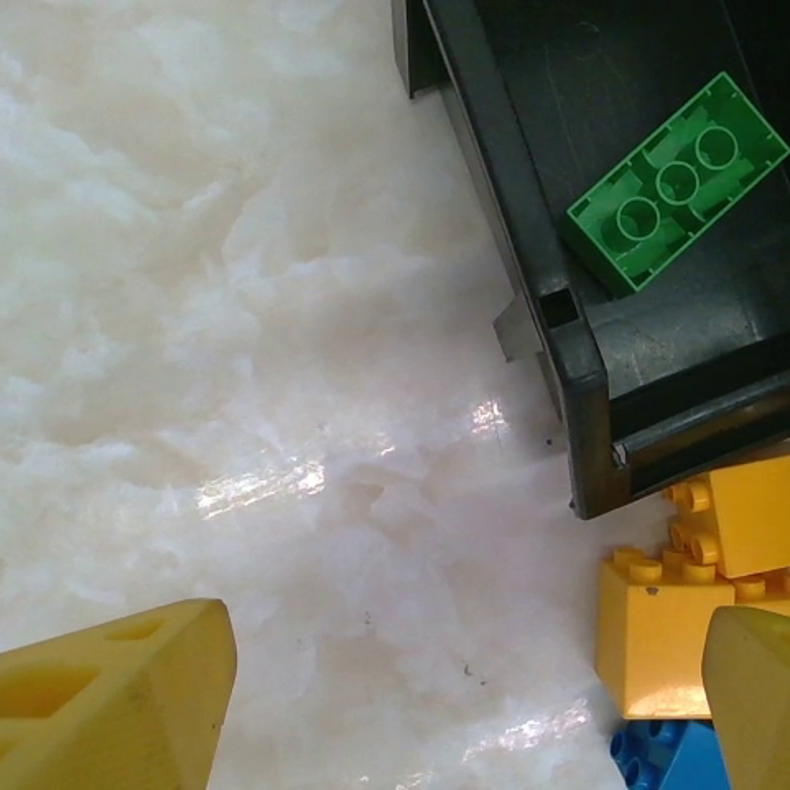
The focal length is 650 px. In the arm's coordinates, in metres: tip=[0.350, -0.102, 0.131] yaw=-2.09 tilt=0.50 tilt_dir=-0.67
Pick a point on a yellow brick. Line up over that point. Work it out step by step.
Yellow brick: pixel (762, 514)
Going straight down, the gripper lands at: (438, 518)
Offset right in the image ≈ 0.092 m
Offset up in the image ≈ 0.005 m
Image right, in the arm's axes = (cos(yaw), sin(yaw)) = (cos(-2.09), sin(-2.09)) = (-0.496, -0.868)
Image up, in the arm's axes = (-sin(yaw), cos(yaw)) = (0.868, -0.496)
Move = offset right × image right + offset up × image up = 0.092 × (-0.496, -0.868) + 0.005 × (0.868, -0.496) = (-0.041, -0.082) m
Goal = tip + move = (0.350, -0.102) + (-0.041, -0.082) = (0.309, -0.184) m
Length of the move = √((-0.041)² + (-0.082)²) = 0.092 m
Lined up before the move (within 0.02 m)? 0.092 ≥ 0.02, so no
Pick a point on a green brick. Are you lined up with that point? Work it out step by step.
Green brick: pixel (664, 196)
Going straight down, the gripper lands at: (438, 518)
Offset right in the image ≈ 0.065 m
Offset up in the image ≈ 0.098 m
Image right, in the arm's axes = (cos(yaw), sin(yaw)) = (cos(-2.09), sin(-2.09)) = (-0.496, -0.868)
Image up, in the arm's axes = (-sin(yaw), cos(yaw)) = (0.868, -0.496)
Move = offset right × image right + offset up × image up = 0.065 × (-0.496, -0.868) + 0.098 × (0.868, -0.496) = (0.053, -0.105) m
Goal = tip + move = (0.350, -0.102) + (0.053, -0.105) = (0.403, -0.207) m
Length of the move = √(0.053² + (-0.105)²) = 0.118 m
Lined up (within 0.02 m)? 0.118 ≥ 0.02, so no
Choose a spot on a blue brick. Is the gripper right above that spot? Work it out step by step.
Blue brick: pixel (660, 756)
Going straight down, the gripper lands at: (438, 518)
Offset right in the image ≈ 0.065 m
Offset up in the image ≈ -0.068 m
Image right, in the arm's axes = (cos(yaw), sin(yaw)) = (cos(-2.09), sin(-2.09)) = (-0.496, -0.868)
Image up, in the arm's axes = (-sin(yaw), cos(yaw)) = (0.868, -0.496)
Move = offset right × image right + offset up × image up = 0.065 × (-0.496, -0.868) + (-0.068) × (0.868, -0.496) = (-0.091, -0.023) m
Goal = tip + move = (0.350, -0.102) + (-0.091, -0.023) = (0.259, -0.125) m
Length of the move = √((-0.091)² + (-0.023)²) = 0.094 m
Lined up (within 0.02 m)? 0.094 ≥ 0.02, so no
